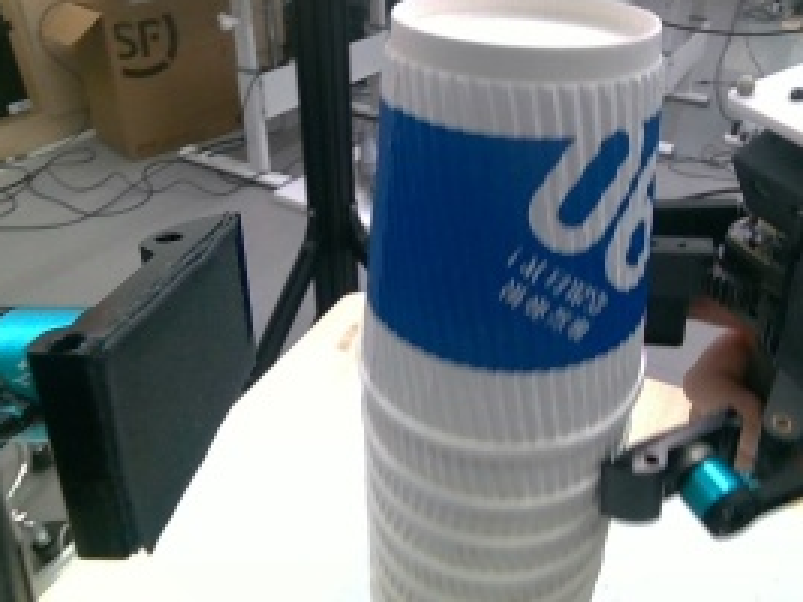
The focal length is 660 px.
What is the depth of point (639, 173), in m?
0.13
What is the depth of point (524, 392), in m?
0.15
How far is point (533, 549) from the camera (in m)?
0.17
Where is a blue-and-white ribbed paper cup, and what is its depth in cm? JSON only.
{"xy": [521, 67], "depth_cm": 11.4}
